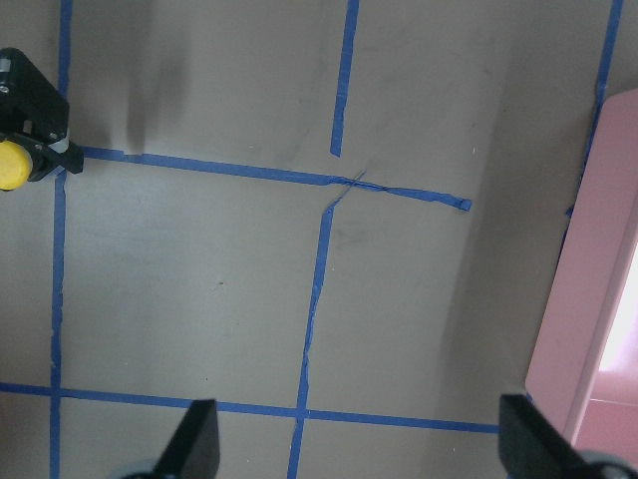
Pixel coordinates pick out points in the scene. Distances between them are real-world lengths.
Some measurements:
how far apart point x=20, y=402 and point x=396, y=447
Tell me briefly.
Best guess: 382 mm.
Tell me the distance from the camera to point x=543, y=420. Tell me briefly.
Maybe 127 mm.
what is distance of point x=406, y=109 to the camera
Tell me briefly.
419 mm, roughly.
Looking at this photo, what's the depth of point x=140, y=291? Tell me briefly.
Around 439 mm.
Let me know whether point x=20, y=402 is farther from the camera than 1100 mm. (Y/N)
N
From where this photo was taken, how far away is point x=73, y=49? Tell me briefly.
Somewhere near 394 mm.
Estimate depth: point x=396, y=447. Tell me briefly.
Point x=396, y=447 sits about 487 mm away.
